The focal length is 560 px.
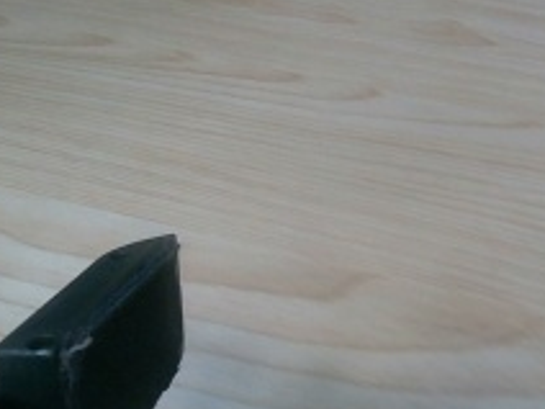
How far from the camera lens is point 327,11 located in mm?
282

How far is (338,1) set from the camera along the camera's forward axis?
291 mm

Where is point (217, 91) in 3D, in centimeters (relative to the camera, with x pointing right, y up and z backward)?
(-2.1, 4.5, -23.1)

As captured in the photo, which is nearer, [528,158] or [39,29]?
[528,158]

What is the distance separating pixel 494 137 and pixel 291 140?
78mm

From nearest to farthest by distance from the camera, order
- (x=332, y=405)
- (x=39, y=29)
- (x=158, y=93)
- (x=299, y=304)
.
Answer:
(x=332, y=405), (x=299, y=304), (x=158, y=93), (x=39, y=29)

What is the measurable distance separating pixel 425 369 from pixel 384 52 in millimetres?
160

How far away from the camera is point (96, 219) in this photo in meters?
0.181

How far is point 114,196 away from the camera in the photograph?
7.43 inches

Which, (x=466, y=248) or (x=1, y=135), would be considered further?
(x=1, y=135)

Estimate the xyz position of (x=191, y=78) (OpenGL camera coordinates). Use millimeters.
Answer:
(-32, 51, -238)

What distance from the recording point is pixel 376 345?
5.70 inches

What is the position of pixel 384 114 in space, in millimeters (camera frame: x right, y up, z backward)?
(45, 35, -220)

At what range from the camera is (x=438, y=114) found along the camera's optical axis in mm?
221

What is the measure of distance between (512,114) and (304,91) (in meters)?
0.086

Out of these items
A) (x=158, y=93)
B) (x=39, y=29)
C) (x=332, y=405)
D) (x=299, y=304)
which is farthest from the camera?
(x=39, y=29)

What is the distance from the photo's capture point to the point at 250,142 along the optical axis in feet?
0.681

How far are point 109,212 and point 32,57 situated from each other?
0.338 ft

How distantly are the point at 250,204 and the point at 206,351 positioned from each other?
55 millimetres

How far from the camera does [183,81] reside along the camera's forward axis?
237 mm

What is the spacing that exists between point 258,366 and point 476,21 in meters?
0.218

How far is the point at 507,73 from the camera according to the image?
0.243m

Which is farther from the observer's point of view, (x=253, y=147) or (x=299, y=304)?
(x=253, y=147)
